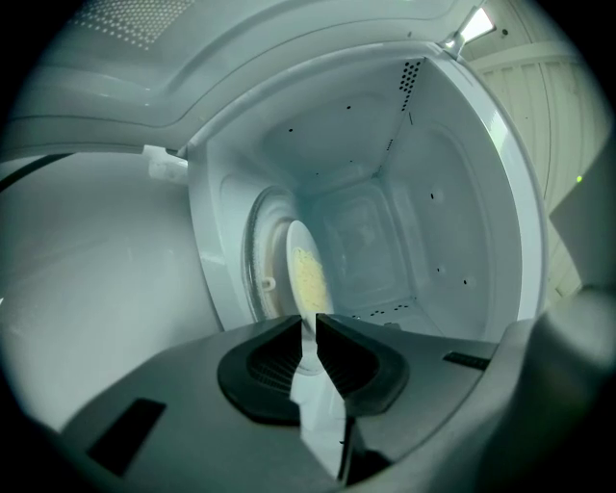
Given the spot at (244, 233) and the spot at (410, 178), return the one farther from the camera. -> The spot at (410, 178) lies farther out.
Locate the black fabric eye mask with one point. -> No black fabric eye mask in view, so I can't say.
Estimate depth: the round turntable. -> Around 4.2 in.
